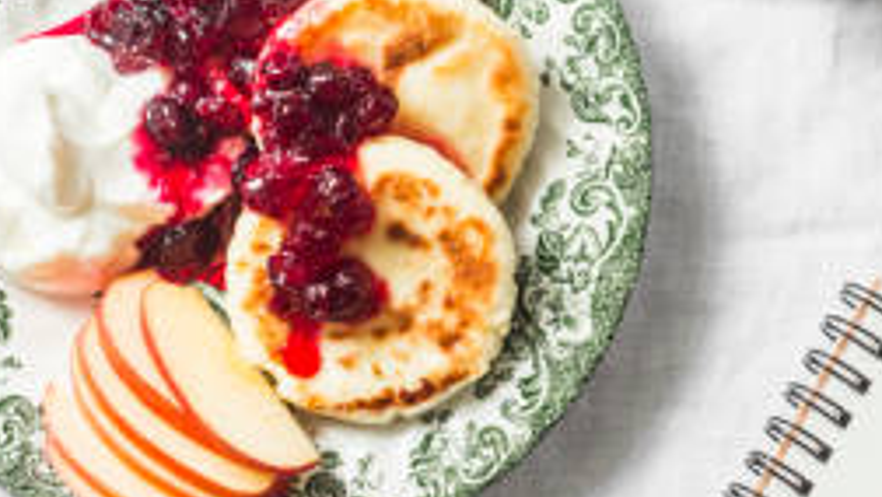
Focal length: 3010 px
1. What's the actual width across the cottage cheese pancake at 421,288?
0.062 m.
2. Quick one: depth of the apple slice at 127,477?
0.668 m.
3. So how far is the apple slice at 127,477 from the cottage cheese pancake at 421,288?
0.078 m.
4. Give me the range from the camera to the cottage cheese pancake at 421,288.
0.671 m.
